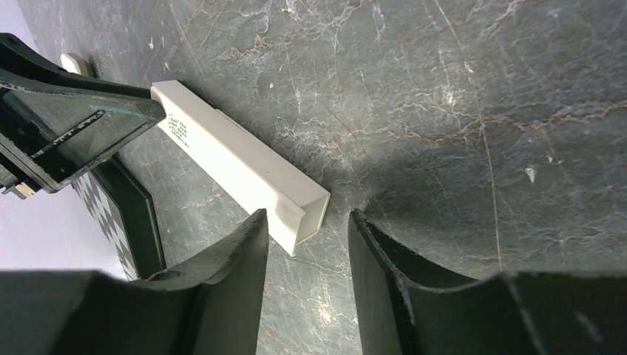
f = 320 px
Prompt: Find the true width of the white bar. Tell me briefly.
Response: Approximately 35mm.

